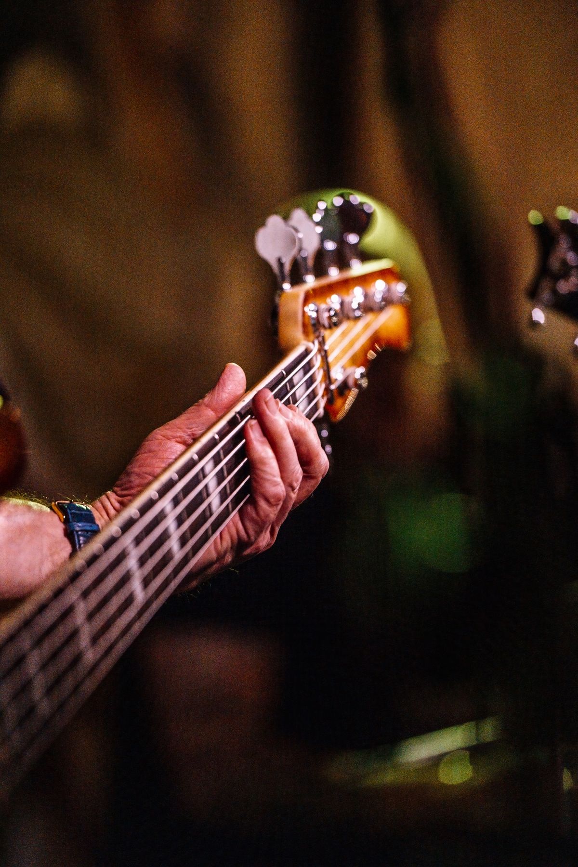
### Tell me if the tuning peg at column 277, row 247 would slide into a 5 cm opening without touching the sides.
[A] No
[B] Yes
B

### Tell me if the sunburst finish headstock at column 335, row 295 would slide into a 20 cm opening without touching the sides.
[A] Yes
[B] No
A

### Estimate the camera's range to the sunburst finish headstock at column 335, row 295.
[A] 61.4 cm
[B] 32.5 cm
A

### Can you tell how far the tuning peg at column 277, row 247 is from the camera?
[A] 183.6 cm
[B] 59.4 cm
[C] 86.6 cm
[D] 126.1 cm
B

